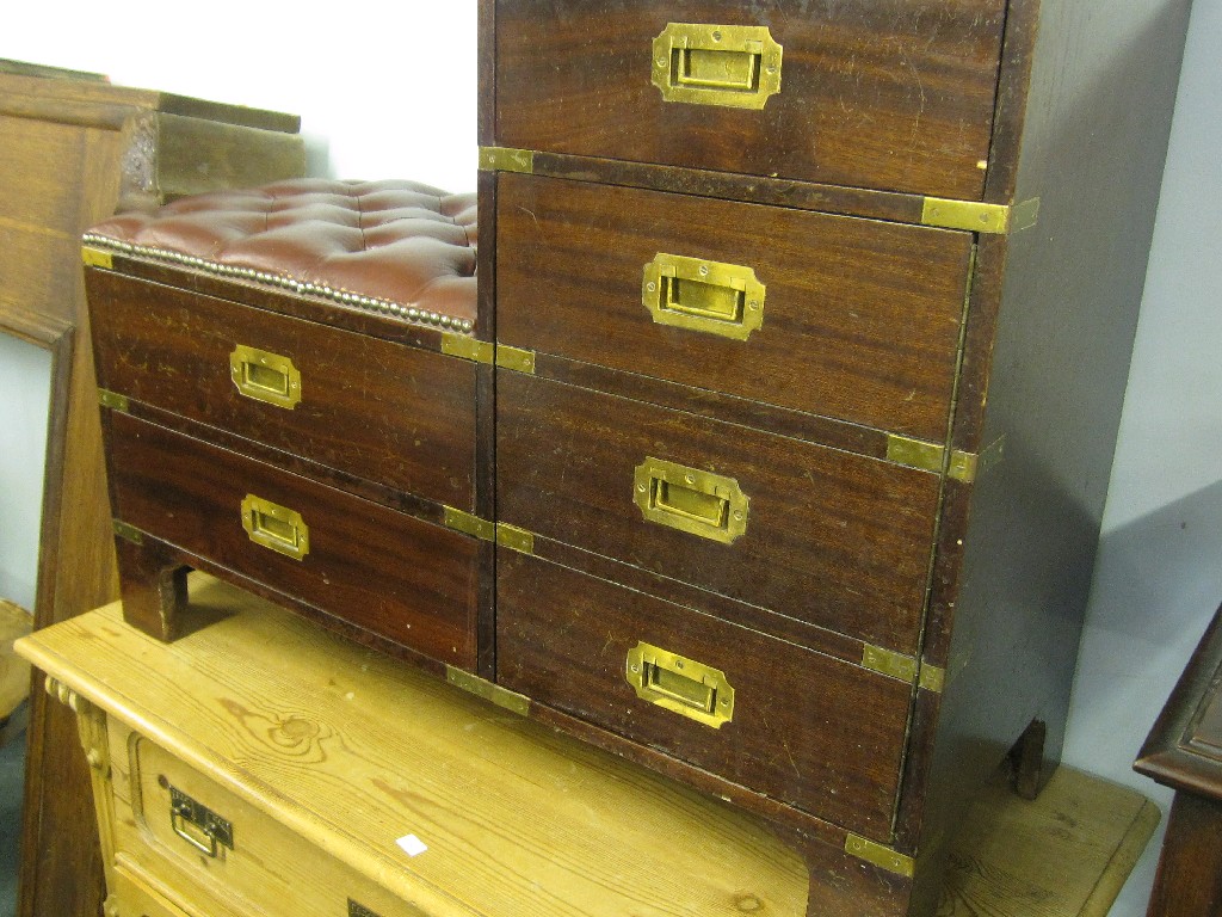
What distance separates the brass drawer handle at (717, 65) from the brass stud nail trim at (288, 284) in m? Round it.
around 0.5 m
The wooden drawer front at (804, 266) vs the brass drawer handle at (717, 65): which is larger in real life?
the wooden drawer front
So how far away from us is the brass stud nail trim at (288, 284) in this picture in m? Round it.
around 1.6 m
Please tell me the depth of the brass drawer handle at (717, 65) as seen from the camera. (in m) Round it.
around 1.3 m
